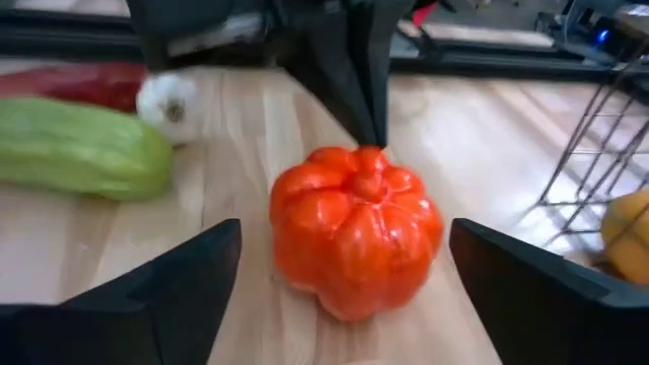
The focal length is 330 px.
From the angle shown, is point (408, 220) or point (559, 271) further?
point (408, 220)

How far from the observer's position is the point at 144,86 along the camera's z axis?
8.22 inches

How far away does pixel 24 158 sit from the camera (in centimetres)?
16.7

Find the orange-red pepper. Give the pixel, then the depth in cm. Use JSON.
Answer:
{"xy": [354, 228], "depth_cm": 12.8}

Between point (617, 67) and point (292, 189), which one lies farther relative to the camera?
point (617, 67)

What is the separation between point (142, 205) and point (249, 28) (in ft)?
0.381

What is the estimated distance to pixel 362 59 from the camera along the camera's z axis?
0.576 feet

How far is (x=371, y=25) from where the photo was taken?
0.164m

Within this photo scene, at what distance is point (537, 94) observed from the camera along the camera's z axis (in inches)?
14.94

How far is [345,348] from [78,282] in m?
0.127

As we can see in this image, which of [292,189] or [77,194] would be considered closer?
[292,189]

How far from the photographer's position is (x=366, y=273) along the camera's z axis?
12.5 cm

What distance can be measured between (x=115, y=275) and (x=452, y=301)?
0.169 metres

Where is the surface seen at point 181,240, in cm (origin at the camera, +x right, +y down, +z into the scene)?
(-7.6, 3.2, 17.7)

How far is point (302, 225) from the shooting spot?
131 millimetres

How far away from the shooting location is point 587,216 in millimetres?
234

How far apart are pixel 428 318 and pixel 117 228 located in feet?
0.555

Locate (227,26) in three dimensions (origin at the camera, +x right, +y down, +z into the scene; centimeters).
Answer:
(-4.4, -7.1, 15.2)
